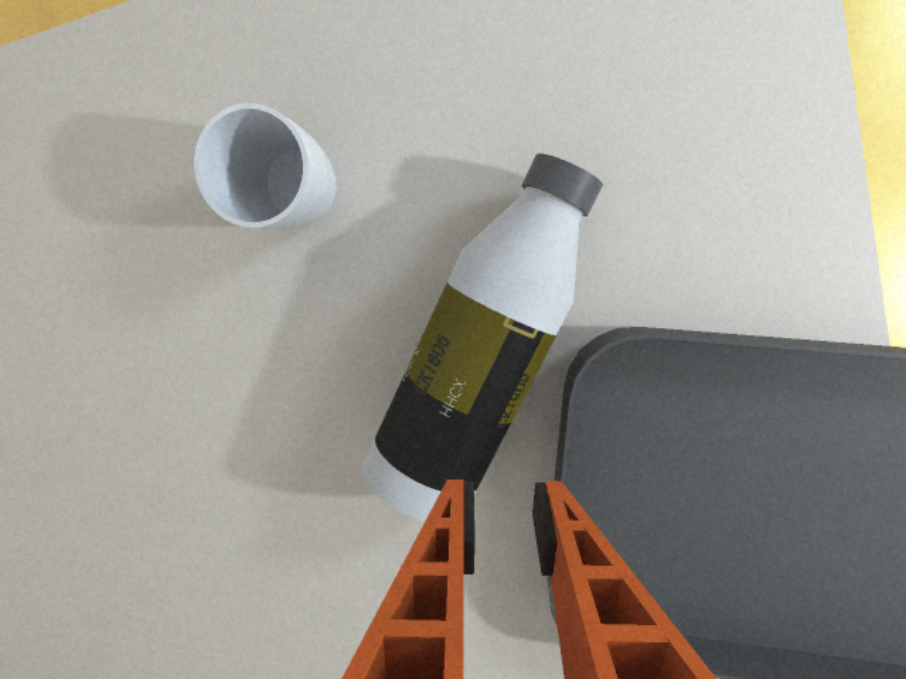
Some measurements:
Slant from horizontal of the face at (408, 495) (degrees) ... 2
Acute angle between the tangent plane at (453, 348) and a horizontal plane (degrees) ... 24
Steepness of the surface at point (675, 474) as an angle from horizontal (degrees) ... 0
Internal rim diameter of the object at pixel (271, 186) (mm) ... 43
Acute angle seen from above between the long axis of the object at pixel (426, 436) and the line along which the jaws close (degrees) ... 65
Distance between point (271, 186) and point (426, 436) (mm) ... 143
